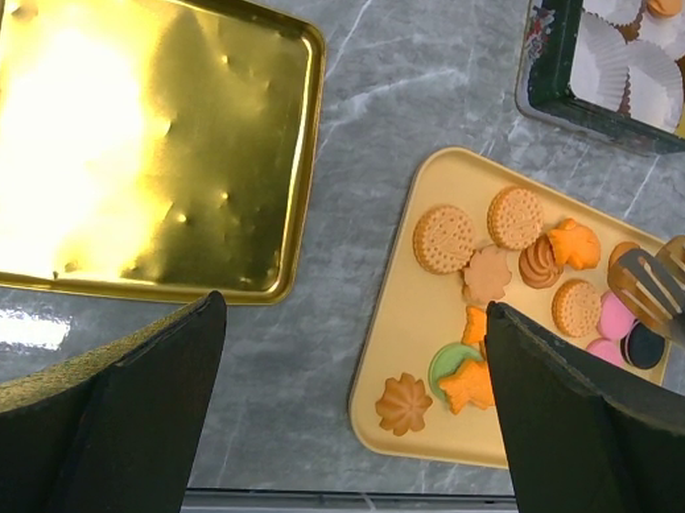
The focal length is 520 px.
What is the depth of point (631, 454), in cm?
6.6
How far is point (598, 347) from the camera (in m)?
0.44
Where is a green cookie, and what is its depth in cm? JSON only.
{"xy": [453, 354], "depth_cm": 37.8}
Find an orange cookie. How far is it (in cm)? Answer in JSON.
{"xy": [442, 238], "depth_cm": 36.3}
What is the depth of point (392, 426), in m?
0.36
